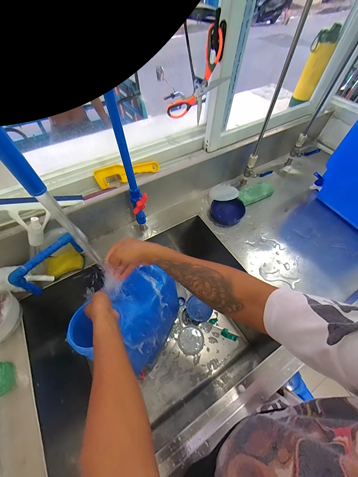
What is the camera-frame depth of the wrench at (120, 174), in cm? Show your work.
Edge pixels: (96, 181), (156, 162)
Actual size parallel to the image plane ≈ 20.0 cm
Apparent size = √((156 - 96)² + (181 - 162)²) = 63 px
Focal length ≈ 200 px
Depth = focal length · actual size / apparent size = 200 · 20.0 / 63 = 63.5 cm
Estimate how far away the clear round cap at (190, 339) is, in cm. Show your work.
Edge pixels: (190, 326), (190, 355)
Actual size parallel to the image plane ≈ 12.5 cm
Apparent size = 355 - 326 = 29 px
Depth = focal length · actual size / apparent size = 200 · 12.5 / 29 = 86.2 cm
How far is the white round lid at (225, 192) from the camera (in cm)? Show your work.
Edge pixels: (208, 193), (239, 193)
Actual size parallel to the image plane ≈ 11.6 cm
Apparent size = 239 - 208 = 31 px
Depth = focal length · actual size / apparent size = 200 · 11.6 / 31 = 74.8 cm
